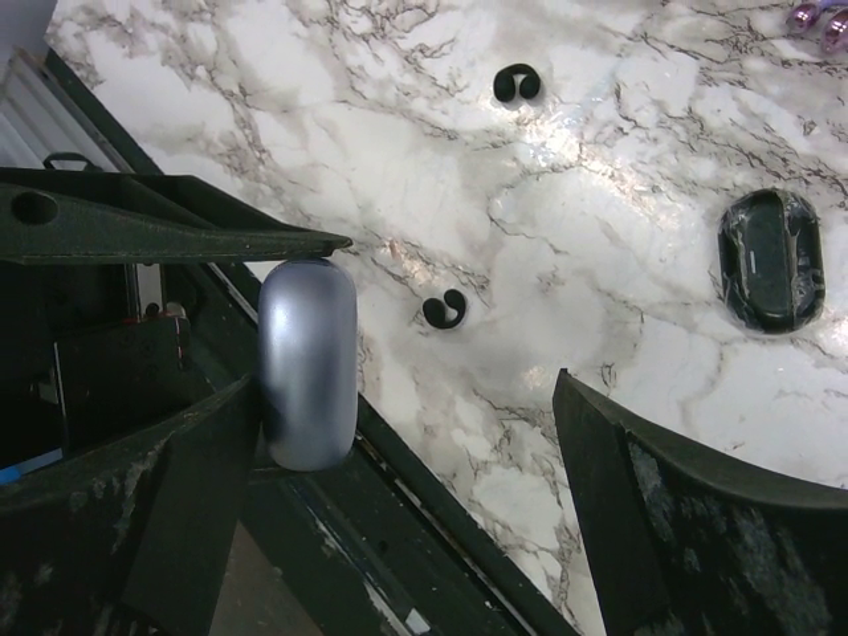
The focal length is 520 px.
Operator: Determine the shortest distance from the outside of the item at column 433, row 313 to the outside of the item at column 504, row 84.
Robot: about 11.3 cm
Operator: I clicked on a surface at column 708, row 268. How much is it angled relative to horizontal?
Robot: about 0 deg
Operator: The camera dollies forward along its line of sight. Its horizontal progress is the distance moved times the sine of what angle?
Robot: about 27 deg
